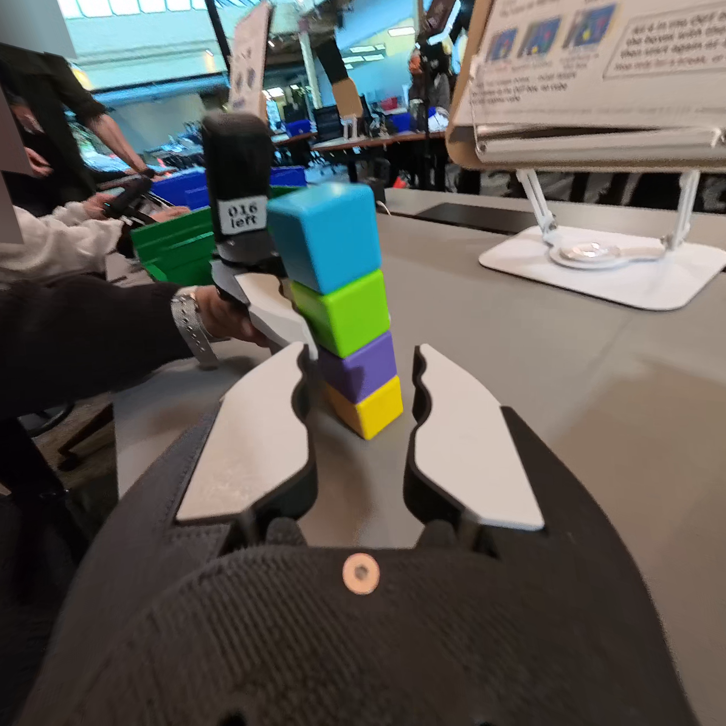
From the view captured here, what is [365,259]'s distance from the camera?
16.1 cm

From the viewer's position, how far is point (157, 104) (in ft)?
15.950

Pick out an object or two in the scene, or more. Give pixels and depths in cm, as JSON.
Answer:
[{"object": "purple cube", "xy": [361, 369], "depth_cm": 19.5}, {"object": "green cube", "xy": [345, 310], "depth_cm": 16.6}, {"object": "white stand", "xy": [589, 267], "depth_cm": 35.9}]

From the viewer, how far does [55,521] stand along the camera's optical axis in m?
0.271

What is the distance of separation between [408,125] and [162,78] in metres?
5.125

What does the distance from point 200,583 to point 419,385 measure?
0.246 feet

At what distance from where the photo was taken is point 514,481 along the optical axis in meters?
0.071

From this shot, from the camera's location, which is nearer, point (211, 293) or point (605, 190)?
point (211, 293)

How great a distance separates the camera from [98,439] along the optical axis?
1.312 meters

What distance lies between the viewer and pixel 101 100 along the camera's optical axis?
4568mm

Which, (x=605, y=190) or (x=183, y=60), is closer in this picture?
(x=605, y=190)

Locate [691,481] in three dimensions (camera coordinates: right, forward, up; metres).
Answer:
(0.191, 0.178, -0.069)

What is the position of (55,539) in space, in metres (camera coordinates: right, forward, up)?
(-0.251, 0.248, -0.144)

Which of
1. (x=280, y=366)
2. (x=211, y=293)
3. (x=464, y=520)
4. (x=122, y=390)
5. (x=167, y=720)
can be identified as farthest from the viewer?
(x=122, y=390)

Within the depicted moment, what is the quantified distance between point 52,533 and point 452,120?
568mm

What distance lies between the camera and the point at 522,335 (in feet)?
0.990

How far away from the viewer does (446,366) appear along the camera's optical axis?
11.2 centimetres
